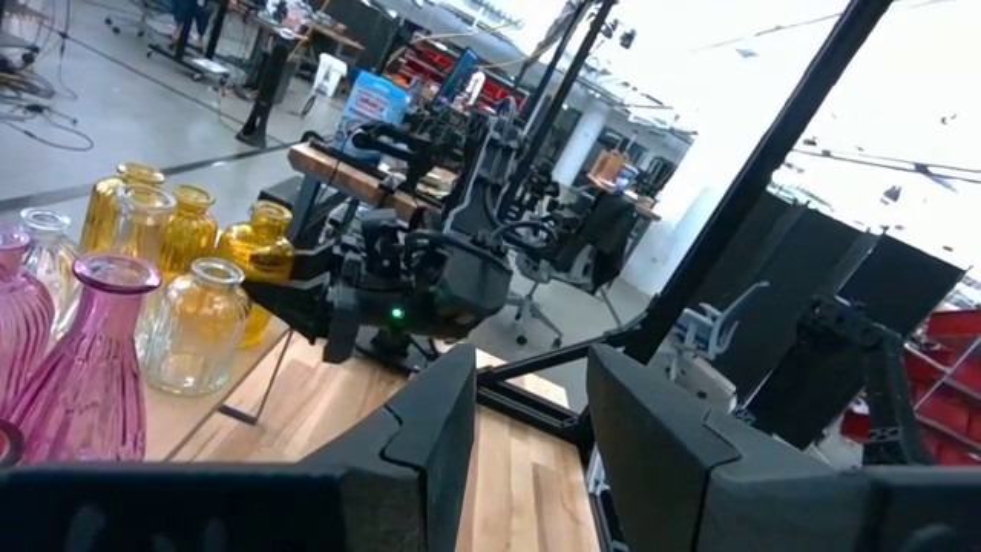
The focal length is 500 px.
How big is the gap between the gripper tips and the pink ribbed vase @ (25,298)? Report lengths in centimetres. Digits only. 28.9
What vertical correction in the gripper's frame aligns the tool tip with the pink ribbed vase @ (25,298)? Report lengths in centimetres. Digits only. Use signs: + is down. 4.0
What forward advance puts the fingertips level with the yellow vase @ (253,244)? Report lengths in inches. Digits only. 12.0
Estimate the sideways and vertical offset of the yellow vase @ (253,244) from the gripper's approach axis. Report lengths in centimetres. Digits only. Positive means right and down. [-21.4, 5.9]
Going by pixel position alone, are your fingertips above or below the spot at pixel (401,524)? above
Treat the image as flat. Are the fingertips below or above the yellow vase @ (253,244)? below
